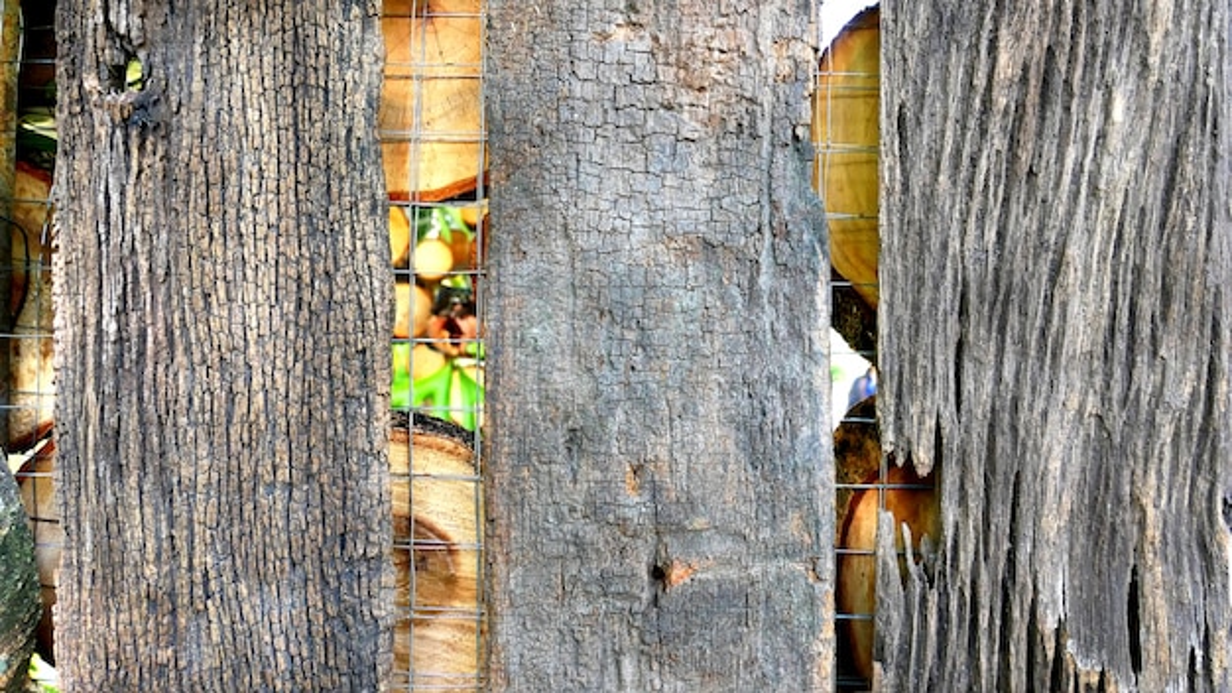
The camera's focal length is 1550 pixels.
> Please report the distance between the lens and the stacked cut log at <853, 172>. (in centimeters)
About 86.1cm
